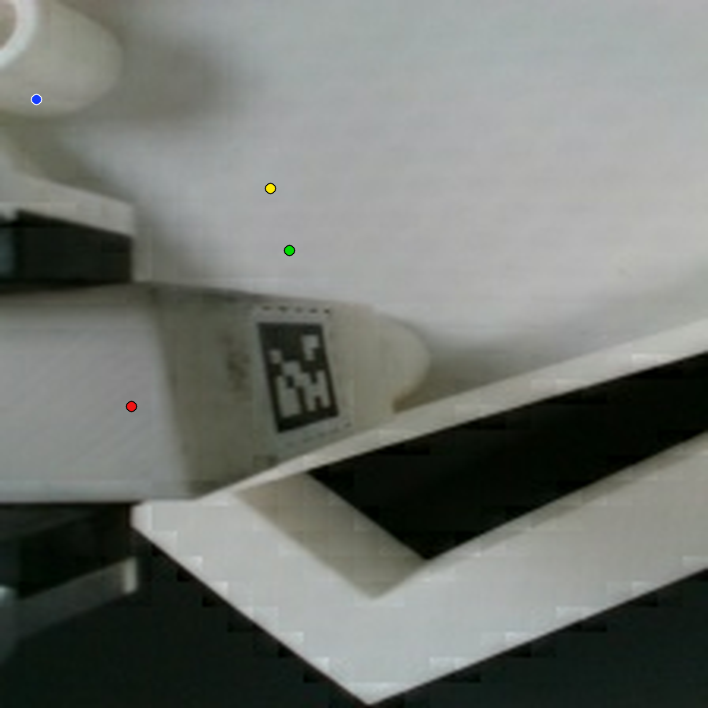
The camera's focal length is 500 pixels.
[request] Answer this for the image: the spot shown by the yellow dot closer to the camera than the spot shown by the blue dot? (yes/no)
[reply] yes
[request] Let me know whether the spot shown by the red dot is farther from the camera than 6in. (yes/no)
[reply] no
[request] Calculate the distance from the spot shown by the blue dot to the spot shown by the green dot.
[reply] 3.1in
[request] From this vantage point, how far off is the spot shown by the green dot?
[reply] 5.3in
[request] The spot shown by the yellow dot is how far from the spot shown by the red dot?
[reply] 3.4in
